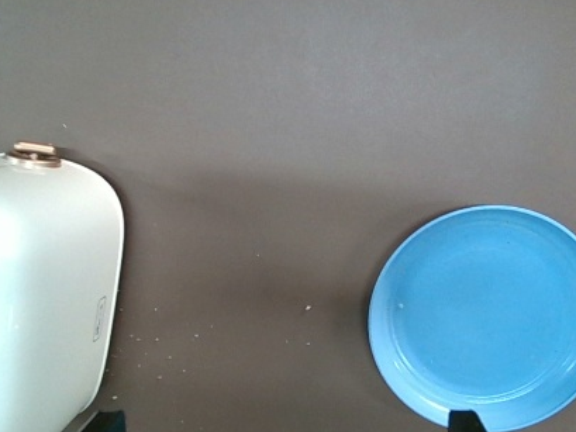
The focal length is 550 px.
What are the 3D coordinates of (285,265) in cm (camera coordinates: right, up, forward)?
(-0.2, -4.3, 47.3)

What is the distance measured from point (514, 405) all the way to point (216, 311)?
27.4cm

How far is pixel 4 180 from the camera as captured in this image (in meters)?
0.366

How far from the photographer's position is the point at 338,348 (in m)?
0.482

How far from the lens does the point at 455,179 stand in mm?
447

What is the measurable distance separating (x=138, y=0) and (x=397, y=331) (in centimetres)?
34.9

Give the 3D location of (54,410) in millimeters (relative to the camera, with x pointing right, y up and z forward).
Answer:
(-169, -141, 404)

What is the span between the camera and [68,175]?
1.400 feet

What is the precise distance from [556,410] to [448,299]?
0.429ft

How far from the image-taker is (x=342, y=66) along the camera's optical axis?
1.444 ft

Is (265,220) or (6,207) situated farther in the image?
(265,220)

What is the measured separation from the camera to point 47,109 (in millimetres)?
470

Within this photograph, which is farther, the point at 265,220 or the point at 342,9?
the point at 265,220

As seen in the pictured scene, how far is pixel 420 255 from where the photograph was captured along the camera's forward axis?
0.451 m

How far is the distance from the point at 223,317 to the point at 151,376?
89 mm

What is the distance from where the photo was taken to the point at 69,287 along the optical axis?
38.6cm

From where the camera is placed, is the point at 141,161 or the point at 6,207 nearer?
the point at 6,207

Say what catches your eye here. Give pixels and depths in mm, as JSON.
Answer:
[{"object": "toaster", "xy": [10, 296], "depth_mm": 327}]
